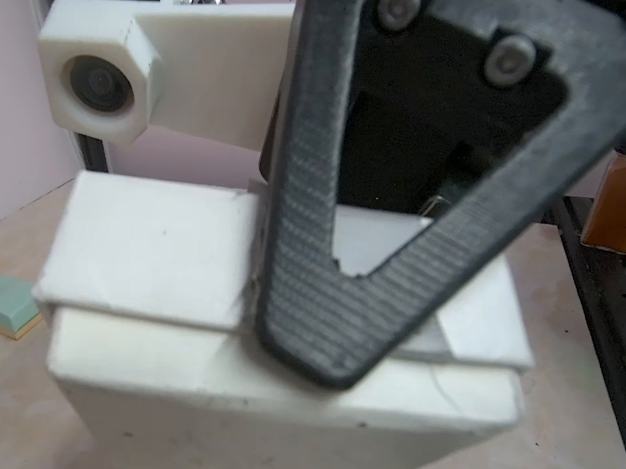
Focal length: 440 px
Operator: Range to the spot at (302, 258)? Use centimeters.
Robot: 6.4 cm
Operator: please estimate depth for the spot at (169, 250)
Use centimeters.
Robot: 6.7 cm
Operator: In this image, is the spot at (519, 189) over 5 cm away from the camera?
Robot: Yes
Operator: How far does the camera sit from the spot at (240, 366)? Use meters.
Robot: 0.061 m
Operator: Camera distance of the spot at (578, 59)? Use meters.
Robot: 0.085 m
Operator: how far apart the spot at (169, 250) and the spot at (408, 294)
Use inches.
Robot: 1.4 in
